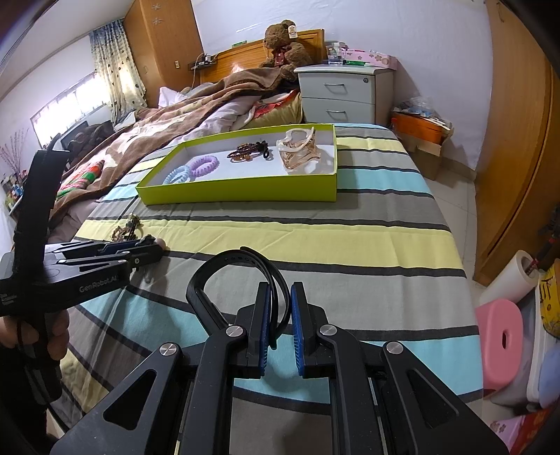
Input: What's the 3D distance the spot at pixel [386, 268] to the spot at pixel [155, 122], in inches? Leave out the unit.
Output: 65.8
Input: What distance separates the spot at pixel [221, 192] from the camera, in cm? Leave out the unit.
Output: 23.4
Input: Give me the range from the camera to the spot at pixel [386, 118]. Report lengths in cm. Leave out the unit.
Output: 93.8
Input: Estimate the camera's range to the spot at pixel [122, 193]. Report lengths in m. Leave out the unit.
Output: 0.342
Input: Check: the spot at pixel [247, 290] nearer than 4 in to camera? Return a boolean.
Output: false
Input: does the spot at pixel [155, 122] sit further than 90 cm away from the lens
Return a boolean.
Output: true
